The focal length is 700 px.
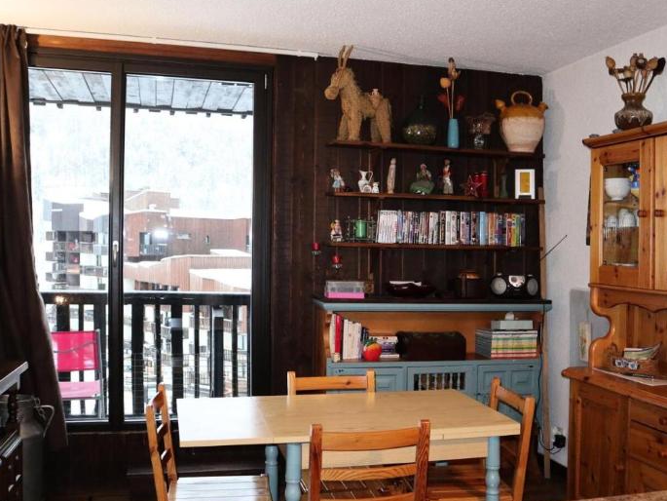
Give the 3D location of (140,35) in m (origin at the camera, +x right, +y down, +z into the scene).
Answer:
(-1.14, -1.27, 4.14)

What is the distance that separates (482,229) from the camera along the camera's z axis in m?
4.57

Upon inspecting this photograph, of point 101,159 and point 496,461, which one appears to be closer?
point 496,461

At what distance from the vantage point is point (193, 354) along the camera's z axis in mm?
4688

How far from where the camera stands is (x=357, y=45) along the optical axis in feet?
13.9

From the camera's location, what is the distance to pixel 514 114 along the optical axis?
4.48 meters

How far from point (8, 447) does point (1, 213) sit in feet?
4.45

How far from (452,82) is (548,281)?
58.6 inches

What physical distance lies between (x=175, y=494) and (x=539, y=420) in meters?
2.76

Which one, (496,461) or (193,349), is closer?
(496,461)

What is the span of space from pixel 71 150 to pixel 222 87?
101cm

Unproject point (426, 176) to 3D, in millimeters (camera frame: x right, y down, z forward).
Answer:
(592, -470, 4453)

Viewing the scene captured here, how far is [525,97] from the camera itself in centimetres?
483

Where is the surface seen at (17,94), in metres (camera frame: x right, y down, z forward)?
(-1.78, -0.88, 3.97)

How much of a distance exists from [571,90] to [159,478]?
350 cm

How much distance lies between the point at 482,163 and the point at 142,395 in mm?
2701

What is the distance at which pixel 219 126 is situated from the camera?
450 cm

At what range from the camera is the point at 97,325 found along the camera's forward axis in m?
4.41

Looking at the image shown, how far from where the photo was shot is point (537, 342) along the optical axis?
450 centimetres

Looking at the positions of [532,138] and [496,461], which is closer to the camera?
[496,461]

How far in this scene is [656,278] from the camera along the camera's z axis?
3.17 meters
